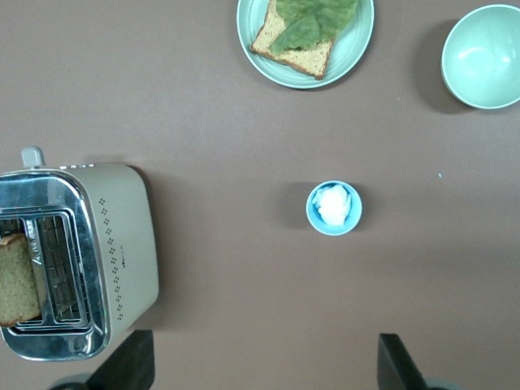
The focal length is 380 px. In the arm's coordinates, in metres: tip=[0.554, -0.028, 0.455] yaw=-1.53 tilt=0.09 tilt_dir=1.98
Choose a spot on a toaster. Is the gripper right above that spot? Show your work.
Toaster: pixel (83, 216)
Where the gripper would land: (307, 214)
Error right in the picture ≈ -0.267 m
Error up in the picture ≈ 0.024 m
Picture right, in the arm's axes = (cos(yaw), sin(yaw)) = (cos(-1.53), sin(-1.53)) = (0.041, -0.999)
Picture up, in the arm's axes = (-sin(yaw), cos(yaw)) = (0.999, 0.041)
Move = error right × picture right + error up × picture up = -0.267 × (0.041, -0.999) + 0.024 × (0.999, 0.041) = (0.013, 0.268) m
New position = tip + move = (0.554, -0.028) + (0.013, 0.268) = (0.567, 0.240) m
Length of the move = √(0.013² + 0.268²) = 0.268 m
Lined up (within 0.02 m)? 0.268 ≥ 0.02, so no
